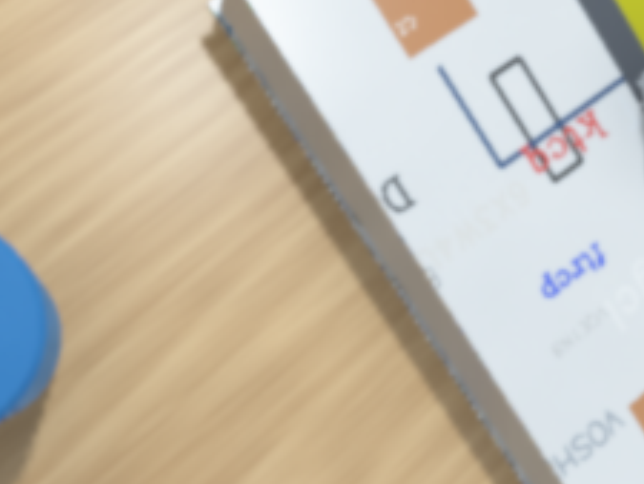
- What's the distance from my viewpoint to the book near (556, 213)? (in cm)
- Approximately 16.9 cm.
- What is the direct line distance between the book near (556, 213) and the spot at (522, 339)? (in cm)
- Approximately 3.2 cm.
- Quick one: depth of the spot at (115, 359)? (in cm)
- Approximately 14.9 cm.
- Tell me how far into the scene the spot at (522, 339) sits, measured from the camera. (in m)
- Approximately 0.160 m.
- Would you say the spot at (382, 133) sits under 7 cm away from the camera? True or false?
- False.
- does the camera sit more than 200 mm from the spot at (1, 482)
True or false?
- False.
